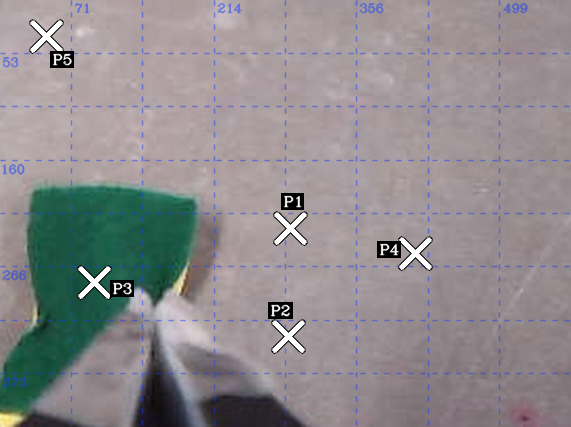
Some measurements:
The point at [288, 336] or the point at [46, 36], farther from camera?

the point at [46, 36]

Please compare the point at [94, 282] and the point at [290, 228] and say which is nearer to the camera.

the point at [94, 282]

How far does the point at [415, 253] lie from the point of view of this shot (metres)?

roughly 0.409 metres

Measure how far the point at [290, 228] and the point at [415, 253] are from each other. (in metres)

roughly 0.053 metres

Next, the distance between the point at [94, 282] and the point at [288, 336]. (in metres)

roughly 0.082 metres

